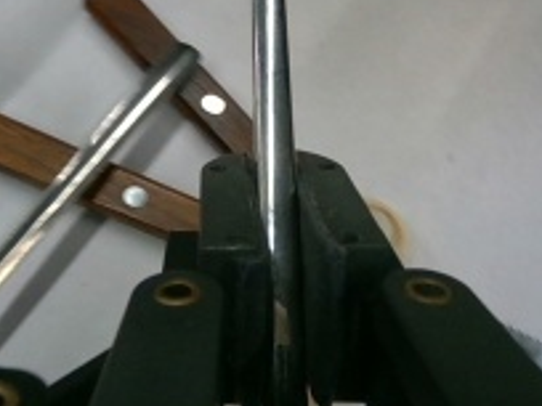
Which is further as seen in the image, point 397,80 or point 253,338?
point 397,80

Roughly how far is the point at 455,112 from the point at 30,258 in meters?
0.140

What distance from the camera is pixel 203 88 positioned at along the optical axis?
0.175m

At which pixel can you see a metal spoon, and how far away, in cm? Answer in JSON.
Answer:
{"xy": [51, 205], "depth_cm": 16.1}

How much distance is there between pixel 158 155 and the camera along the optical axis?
0.177 metres

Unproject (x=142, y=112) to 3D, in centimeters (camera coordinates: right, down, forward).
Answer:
(-3.9, -2.7, 16.9)

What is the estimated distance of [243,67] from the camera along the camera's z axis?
0.190m

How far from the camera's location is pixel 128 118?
16.8 cm

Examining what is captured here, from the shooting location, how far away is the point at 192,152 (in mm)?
178

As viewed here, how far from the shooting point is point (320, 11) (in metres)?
0.201

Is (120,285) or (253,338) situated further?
(120,285)

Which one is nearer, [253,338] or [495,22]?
[253,338]

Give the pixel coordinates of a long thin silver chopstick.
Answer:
[267, 11]

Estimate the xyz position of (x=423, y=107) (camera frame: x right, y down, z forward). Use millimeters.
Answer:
(49, -31, 191)

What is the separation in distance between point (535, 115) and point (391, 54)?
0.164ft

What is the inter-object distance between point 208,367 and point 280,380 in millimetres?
28

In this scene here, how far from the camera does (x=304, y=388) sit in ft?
0.282

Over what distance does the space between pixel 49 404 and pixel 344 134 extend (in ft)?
0.464

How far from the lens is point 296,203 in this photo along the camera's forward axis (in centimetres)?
9.6
